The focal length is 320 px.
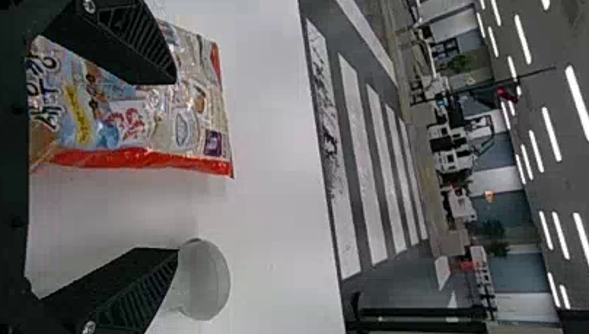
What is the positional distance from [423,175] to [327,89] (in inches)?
174.21

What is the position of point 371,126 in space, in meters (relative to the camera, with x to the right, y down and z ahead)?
(0.965, -0.517, 4.001)

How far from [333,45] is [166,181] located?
3.35m

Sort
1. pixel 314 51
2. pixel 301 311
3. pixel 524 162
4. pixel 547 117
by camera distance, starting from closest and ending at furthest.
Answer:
pixel 301 311 → pixel 314 51 → pixel 547 117 → pixel 524 162

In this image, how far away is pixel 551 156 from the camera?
7431 mm

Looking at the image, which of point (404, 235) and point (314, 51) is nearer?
point (314, 51)

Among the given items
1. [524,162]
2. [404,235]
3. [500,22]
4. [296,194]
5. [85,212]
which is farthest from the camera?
[524,162]

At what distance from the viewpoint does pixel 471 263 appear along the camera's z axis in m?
10.33

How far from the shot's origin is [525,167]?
10.96 metres

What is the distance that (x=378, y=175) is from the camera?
384.7cm

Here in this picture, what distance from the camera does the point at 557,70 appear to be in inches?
222.20

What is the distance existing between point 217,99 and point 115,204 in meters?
0.14

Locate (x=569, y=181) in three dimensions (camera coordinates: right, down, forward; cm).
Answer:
(571.7, 30.3, 655.1)

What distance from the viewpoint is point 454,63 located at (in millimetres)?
13407

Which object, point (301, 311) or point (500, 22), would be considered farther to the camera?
point (500, 22)

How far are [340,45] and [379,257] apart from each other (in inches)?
92.59

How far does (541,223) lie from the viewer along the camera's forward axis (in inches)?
415.32

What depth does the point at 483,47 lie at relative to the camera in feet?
42.24

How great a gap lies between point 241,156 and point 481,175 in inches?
600.16

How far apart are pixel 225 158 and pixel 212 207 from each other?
0.213ft

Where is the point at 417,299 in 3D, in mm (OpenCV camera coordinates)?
(1663, 1794, 4271)

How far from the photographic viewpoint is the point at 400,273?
378.2 cm

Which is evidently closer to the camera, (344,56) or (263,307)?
(263,307)
